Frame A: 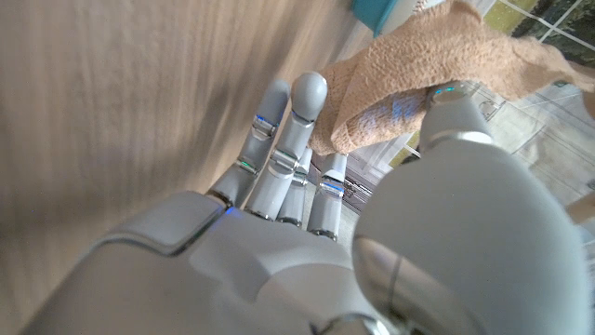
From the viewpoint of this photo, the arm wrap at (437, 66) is 9.2 cm away.
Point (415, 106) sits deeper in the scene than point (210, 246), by 4.5 cm.
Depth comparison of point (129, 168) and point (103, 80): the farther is point (129, 168).
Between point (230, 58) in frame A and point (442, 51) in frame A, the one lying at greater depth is point (230, 58) in frame A.
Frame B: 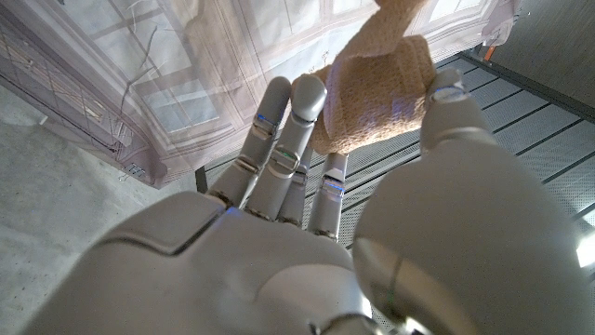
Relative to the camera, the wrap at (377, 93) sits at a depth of 10.7 cm.
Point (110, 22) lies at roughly 45.2 cm from the camera.
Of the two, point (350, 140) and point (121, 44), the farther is point (121, 44).
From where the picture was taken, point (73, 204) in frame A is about 9.5 cm away.
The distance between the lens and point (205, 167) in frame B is 174.1 cm.
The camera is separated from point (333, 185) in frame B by 13.5 cm.
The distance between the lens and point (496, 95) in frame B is 169.7 cm.
